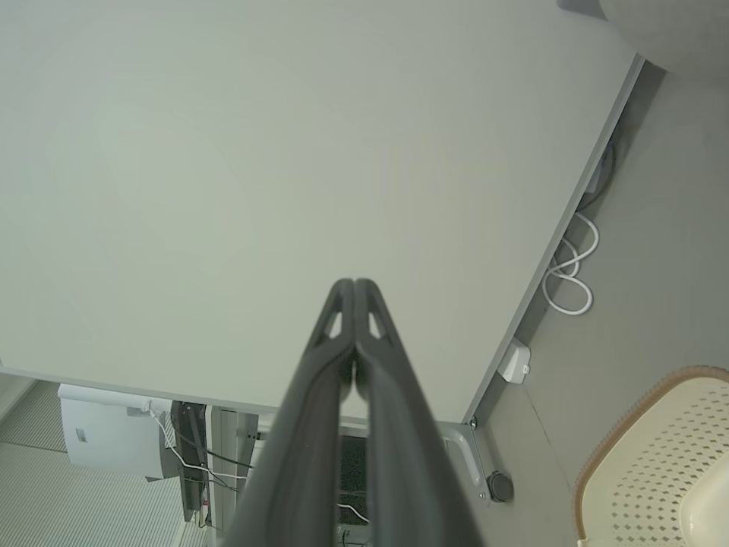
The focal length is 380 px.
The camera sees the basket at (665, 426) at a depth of 40.8 cm.
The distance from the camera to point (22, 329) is 80.3 cm.
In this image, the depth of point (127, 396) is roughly 105.7 cm.
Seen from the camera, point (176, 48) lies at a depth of 54.6 cm.
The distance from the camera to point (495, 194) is 68.2 cm.
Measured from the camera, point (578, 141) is 63.9 cm away.
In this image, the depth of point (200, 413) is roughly 107.8 cm.
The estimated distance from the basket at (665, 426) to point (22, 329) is 118.4 cm.
